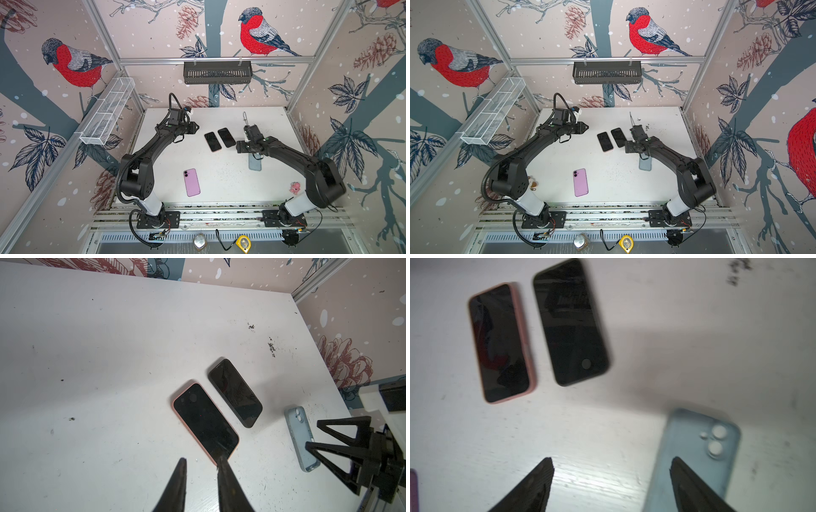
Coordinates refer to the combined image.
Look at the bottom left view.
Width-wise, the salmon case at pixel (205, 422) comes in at 69 mm.
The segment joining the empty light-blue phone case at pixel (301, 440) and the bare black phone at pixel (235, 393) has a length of 231 mm.
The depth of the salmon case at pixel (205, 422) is 275 mm.
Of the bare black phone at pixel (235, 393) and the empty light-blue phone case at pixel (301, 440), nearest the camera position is the bare black phone.
